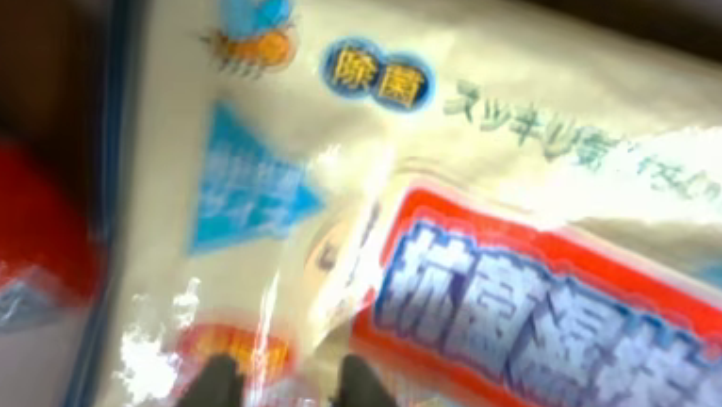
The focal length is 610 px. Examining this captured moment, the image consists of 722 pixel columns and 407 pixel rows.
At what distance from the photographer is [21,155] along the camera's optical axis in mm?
152

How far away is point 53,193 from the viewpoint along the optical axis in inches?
6.25

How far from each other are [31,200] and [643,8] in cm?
14.9

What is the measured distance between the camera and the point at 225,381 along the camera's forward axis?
0.268 ft

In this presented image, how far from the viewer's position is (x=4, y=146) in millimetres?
147

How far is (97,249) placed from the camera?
0.551 ft

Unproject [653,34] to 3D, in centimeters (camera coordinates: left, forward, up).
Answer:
(-5.8, 12.7, 3.4)

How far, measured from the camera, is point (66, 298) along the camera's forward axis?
0.533 feet

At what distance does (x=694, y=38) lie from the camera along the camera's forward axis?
12.7 centimetres

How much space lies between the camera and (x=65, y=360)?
222mm

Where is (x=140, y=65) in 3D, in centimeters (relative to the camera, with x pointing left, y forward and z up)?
(5.4, 14.2, 3.4)

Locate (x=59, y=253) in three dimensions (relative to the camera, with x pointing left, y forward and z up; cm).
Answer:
(8.1, 15.7, -1.4)

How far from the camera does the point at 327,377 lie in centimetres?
15.8
